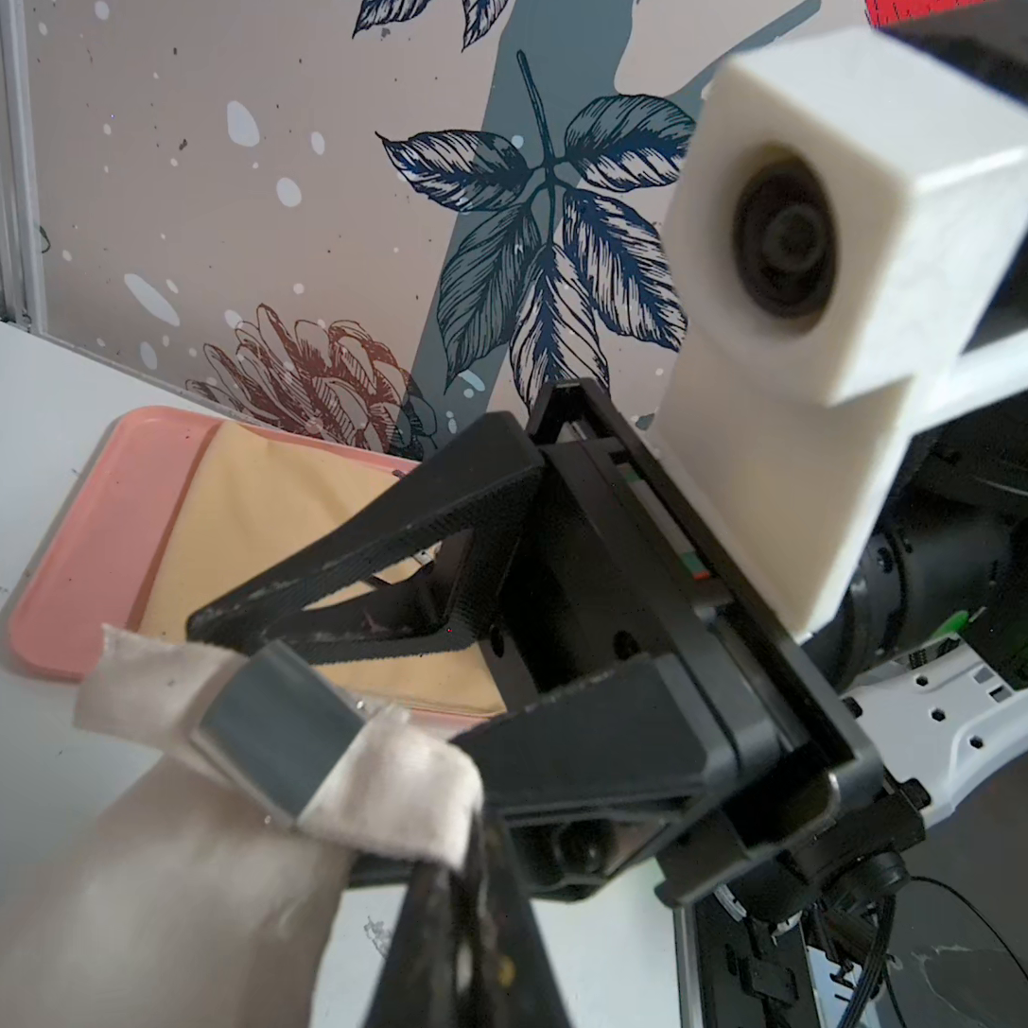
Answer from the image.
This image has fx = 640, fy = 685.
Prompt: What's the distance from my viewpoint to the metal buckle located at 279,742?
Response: 96 mm.

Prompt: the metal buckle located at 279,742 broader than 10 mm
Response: Yes.

